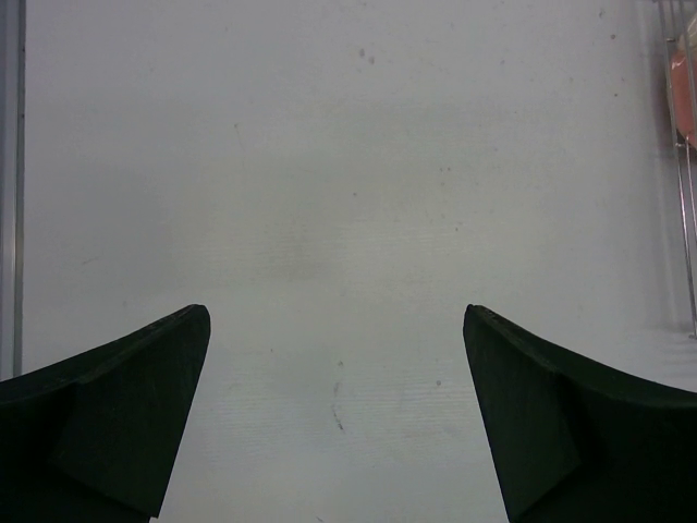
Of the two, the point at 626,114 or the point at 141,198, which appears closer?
the point at 141,198

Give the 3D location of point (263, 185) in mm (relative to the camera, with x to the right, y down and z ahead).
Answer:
(-79, -73, 379)

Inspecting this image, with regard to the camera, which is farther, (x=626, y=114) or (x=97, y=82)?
(x=626, y=114)

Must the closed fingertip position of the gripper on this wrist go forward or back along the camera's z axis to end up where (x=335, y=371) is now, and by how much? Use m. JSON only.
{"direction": "forward", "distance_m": 0.225}

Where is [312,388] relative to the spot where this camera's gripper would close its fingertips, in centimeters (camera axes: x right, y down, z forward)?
(-2.9, 8.9, 22.2)

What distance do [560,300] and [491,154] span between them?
0.15m

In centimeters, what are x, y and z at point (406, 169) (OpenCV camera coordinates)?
(5.1, -9.1, 39.6)

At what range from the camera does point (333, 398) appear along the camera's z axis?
37.3cm

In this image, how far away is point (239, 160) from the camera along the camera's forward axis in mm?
378

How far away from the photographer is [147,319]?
1.179 ft

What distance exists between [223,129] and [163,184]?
7.2 cm

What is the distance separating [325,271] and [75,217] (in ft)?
0.71

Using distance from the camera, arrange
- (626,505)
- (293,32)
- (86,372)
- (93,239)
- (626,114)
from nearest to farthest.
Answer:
(626,505), (86,372), (93,239), (293,32), (626,114)

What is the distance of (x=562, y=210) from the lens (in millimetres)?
412

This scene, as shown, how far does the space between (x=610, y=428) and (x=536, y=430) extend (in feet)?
0.10

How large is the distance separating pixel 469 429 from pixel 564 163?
0.27 m

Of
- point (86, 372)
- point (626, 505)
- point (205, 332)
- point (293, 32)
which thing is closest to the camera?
point (626, 505)

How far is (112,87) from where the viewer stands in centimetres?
37.0

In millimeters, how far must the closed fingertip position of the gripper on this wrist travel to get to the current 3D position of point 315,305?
229

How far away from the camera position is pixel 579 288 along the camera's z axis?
1.338 ft

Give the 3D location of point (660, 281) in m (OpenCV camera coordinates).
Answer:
(0.307, 0.014, 0.418)

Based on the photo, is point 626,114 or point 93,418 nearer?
point 93,418

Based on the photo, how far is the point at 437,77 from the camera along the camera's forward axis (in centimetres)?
40.6

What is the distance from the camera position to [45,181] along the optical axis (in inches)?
14.09

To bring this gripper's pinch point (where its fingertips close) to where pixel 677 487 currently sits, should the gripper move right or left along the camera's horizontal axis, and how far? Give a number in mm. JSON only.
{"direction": "right", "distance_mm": 50}

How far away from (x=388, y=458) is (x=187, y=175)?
0.999ft

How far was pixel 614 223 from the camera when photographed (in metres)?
0.42
